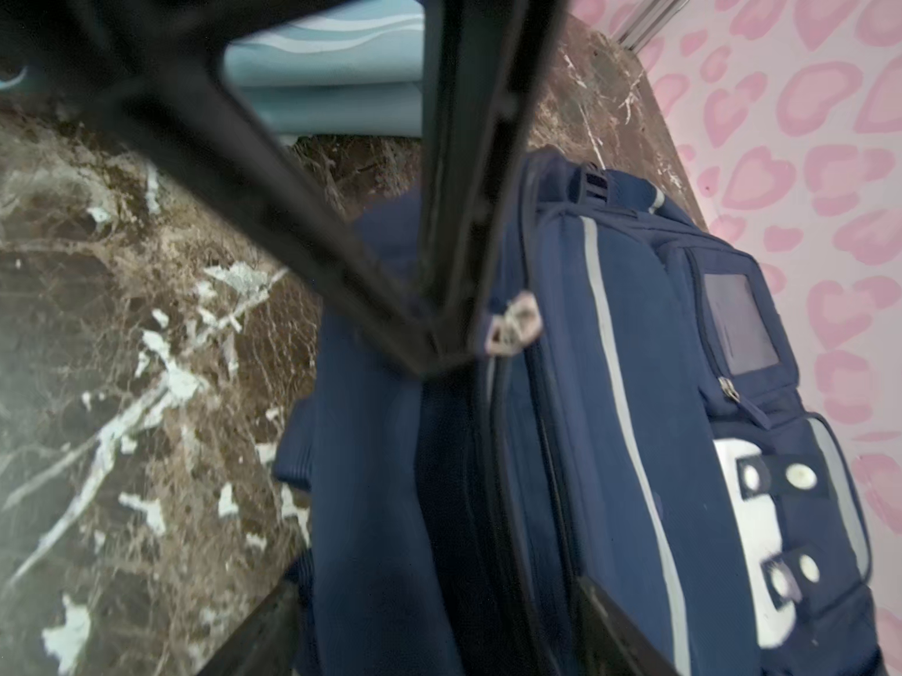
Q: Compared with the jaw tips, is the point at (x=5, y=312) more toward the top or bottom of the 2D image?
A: Top
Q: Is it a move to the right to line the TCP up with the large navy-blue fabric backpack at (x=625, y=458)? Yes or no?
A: Yes
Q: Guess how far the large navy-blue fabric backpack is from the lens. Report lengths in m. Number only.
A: 0.153
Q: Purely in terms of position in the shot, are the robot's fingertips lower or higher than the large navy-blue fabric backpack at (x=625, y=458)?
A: Lower
